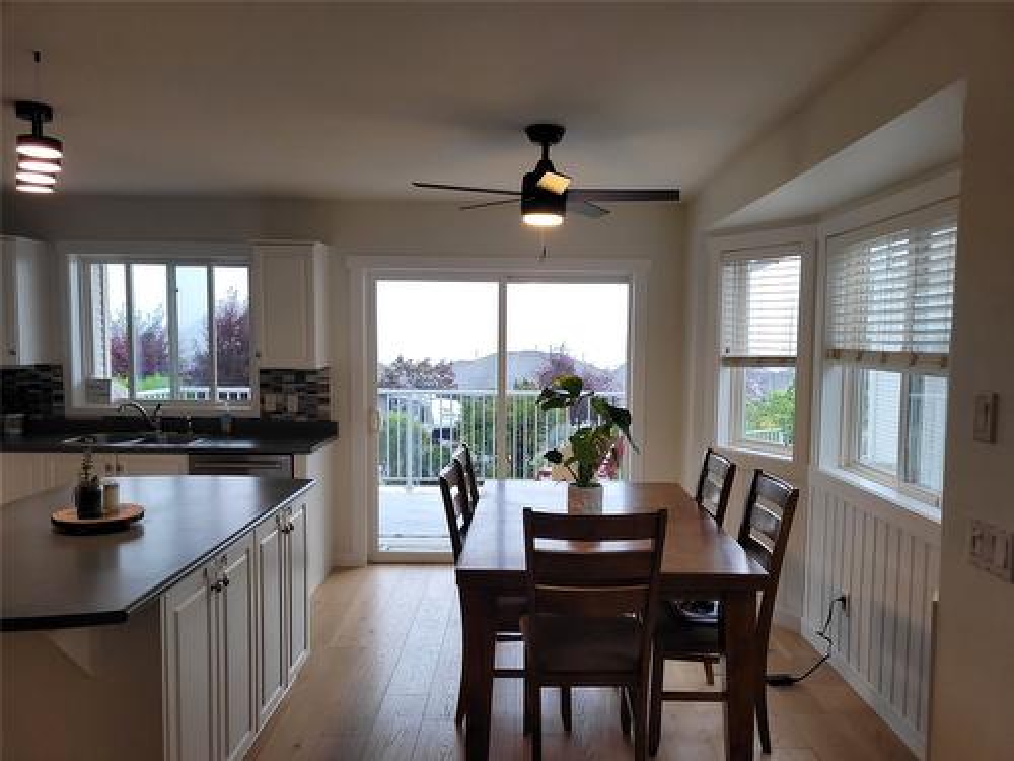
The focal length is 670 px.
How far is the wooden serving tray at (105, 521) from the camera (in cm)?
210.7
